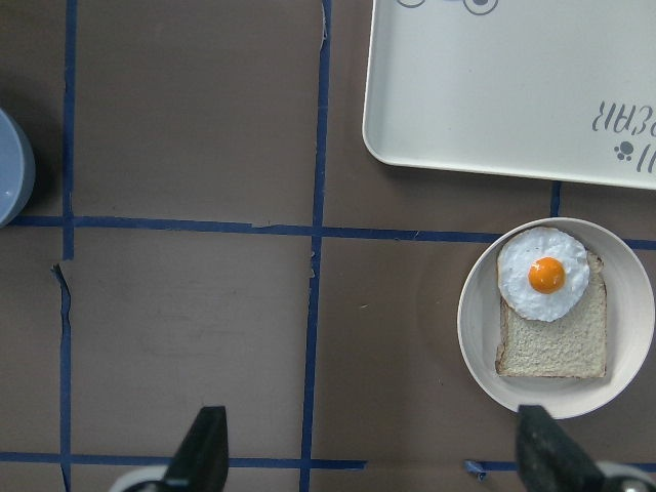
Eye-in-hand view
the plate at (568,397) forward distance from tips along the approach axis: 31cm
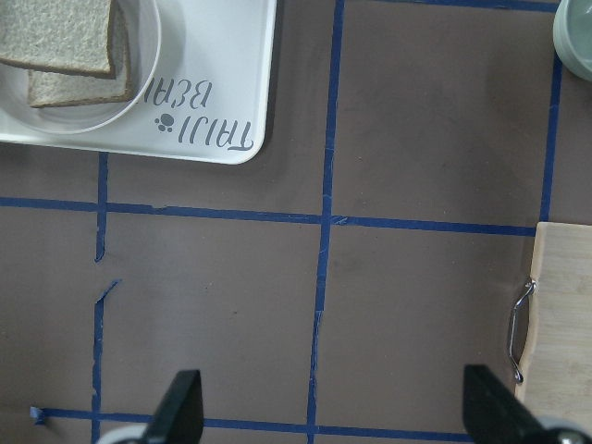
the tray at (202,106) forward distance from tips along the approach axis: 31cm
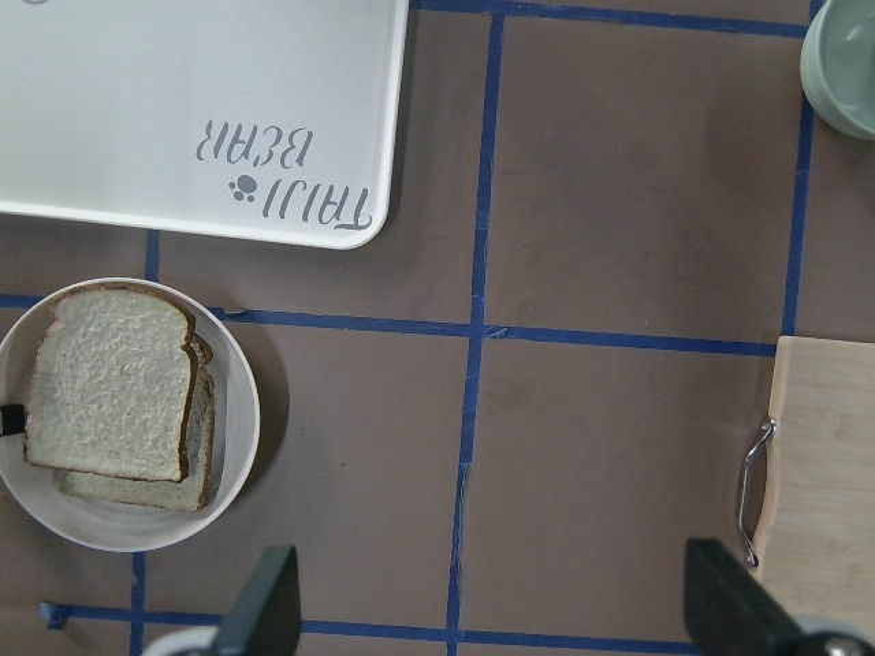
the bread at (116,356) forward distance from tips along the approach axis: 27cm
